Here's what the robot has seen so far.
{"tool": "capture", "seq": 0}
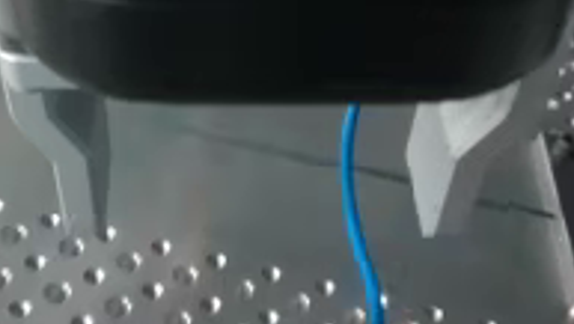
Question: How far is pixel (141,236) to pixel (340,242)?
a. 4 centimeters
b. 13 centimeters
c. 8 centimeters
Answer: c.

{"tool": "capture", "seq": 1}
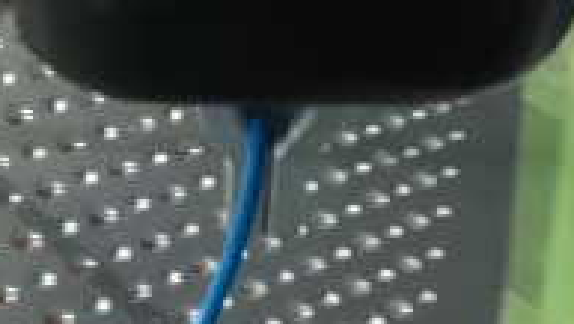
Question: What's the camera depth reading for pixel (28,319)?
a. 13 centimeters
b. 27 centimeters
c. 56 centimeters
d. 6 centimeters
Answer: b.

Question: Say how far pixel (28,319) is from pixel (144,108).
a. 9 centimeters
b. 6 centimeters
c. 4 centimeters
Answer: a.

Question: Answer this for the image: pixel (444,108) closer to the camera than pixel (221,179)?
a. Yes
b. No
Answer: b.

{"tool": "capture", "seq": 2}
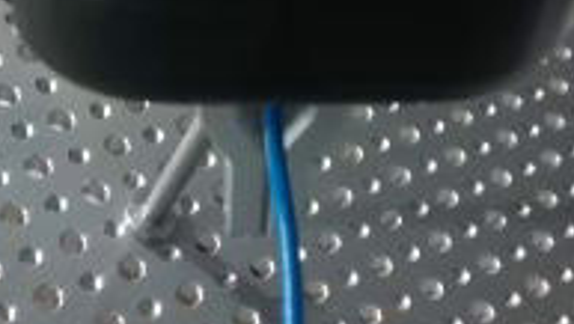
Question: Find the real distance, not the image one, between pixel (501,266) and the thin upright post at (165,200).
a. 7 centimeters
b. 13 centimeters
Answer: b.

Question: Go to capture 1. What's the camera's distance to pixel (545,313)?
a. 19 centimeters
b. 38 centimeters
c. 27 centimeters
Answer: b.

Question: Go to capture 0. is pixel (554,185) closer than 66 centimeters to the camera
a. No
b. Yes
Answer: b.

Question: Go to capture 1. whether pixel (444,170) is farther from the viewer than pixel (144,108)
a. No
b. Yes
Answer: b.

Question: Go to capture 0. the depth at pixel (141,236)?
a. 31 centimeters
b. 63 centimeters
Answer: a.

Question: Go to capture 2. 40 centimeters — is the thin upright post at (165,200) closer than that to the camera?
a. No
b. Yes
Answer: b.

